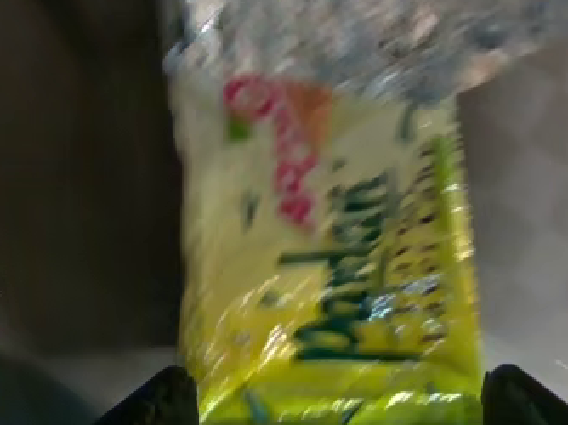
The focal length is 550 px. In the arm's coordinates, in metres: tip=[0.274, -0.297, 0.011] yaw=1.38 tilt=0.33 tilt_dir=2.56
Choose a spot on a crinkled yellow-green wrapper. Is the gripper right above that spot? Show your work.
Crinkled yellow-green wrapper: at (329, 325)
Where the gripper would land: (330, 395)
Error right in the picture ≈ 0.000 m
Error up in the picture ≈ 0.011 m
Picture right, in the arm's axes = (cos(yaw), sin(yaw)) = (cos(1.38), sin(1.38)) = (0.190, 0.982)
Picture up, in the arm's axes = (-sin(yaw), cos(yaw)) = (-0.982, 0.190)
Move = error right × picture right + error up × picture up = 0.000 × (0.190, 0.982) + 0.011 × (-0.982, 0.190) = (-0.011, 0.002) m
Goal = tip + move = (0.274, -0.297) + (-0.011, 0.002) = (0.263, -0.295) m
Length of the move = √((-0.011)² + 0.002²) = 0.011 m
Lined up (within 0.02 m)? 0.011 < 0.02, so yes
